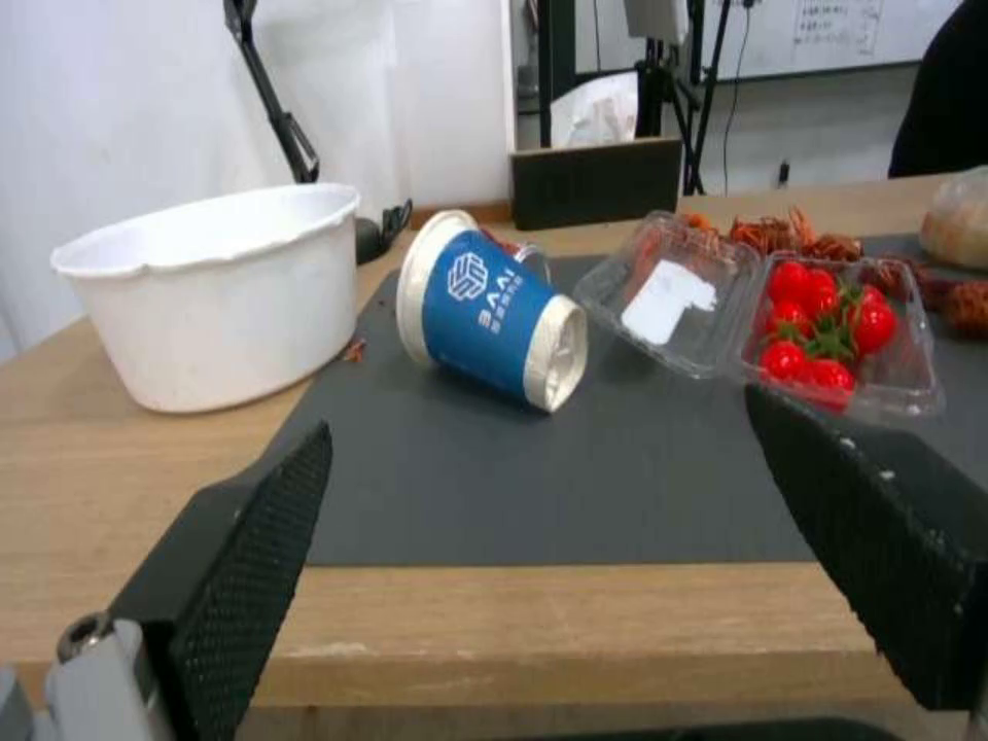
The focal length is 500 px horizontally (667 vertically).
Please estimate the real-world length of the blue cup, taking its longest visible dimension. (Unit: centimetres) 13.7
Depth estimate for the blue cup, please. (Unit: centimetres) 31.9
